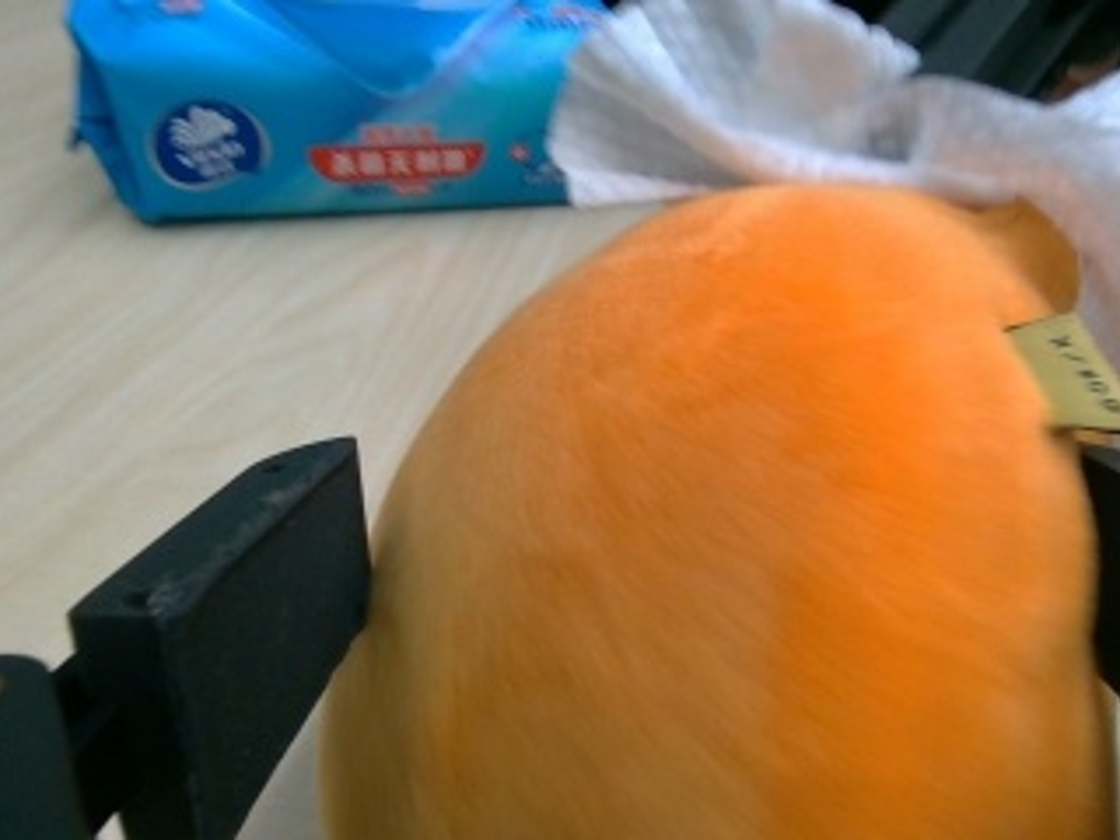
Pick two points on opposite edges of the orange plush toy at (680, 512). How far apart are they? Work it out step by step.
Actual span ≈ 8.2 cm
Endpoints: (383, 512), (1086, 512)
Span in pixels = 1086 - 383 = 703 px
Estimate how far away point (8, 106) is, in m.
0.317
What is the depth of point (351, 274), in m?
0.264
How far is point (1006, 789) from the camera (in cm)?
6.6
